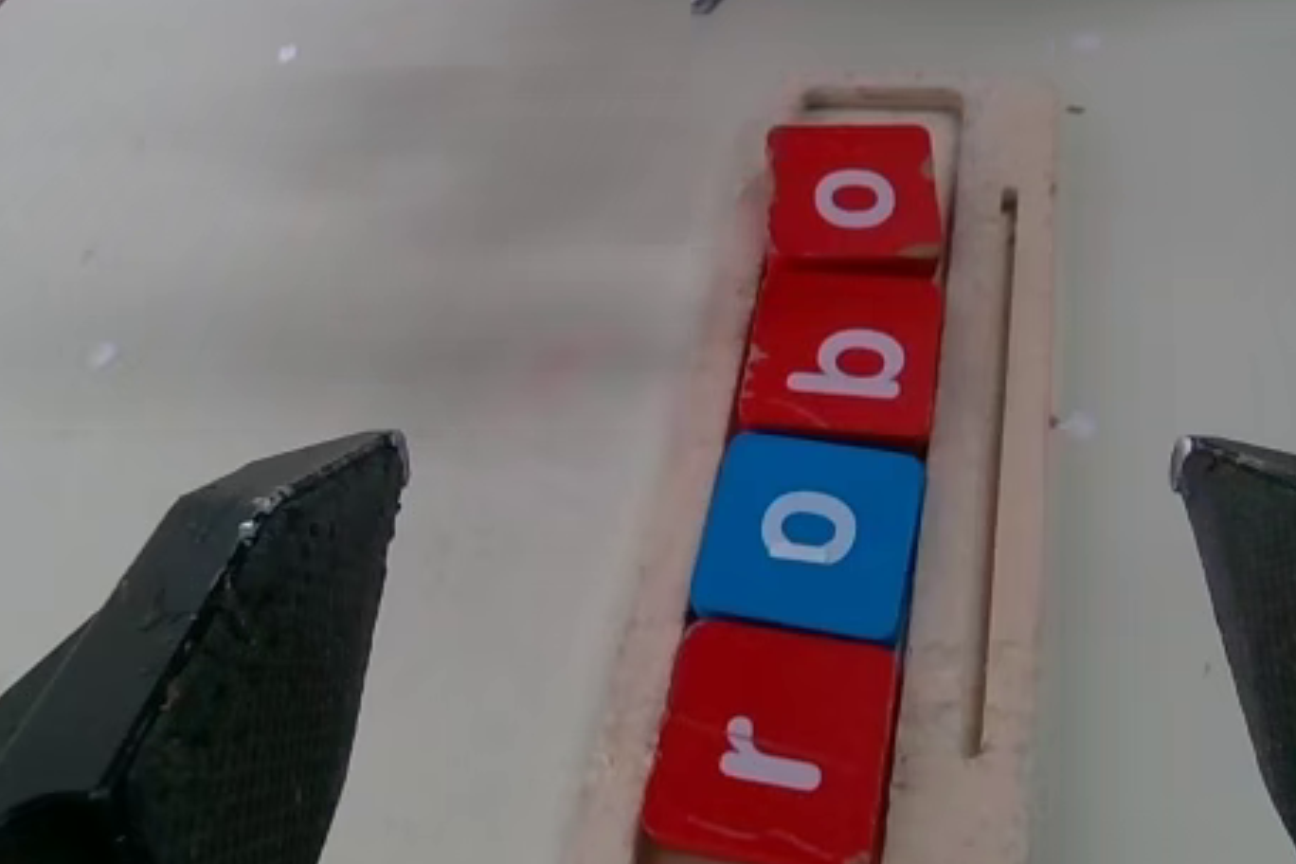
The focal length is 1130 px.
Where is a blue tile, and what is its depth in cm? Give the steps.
Pixel: (814, 518)
Edges: (707, 520), (909, 551)
Size in pixels = sqrt((909 - 707)^2 + (551 - 520)^2) = 204 px
True size: about 3.1 cm
Depth = focal length * true size / size in pixels = 1130 * 3.1 / 204 = 17.2 cm
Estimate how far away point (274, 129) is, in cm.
24.8
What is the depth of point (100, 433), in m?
0.21
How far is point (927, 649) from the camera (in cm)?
16.0
